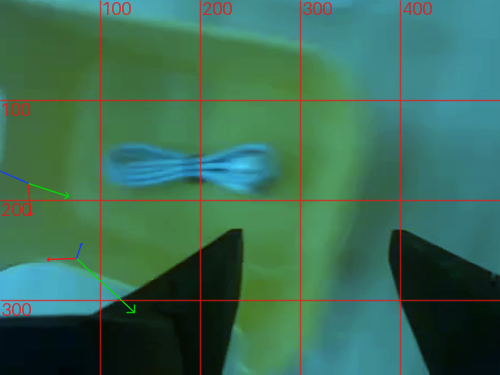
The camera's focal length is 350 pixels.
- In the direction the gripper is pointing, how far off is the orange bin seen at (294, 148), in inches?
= 4.9
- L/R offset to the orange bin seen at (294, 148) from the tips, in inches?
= 0.2 left
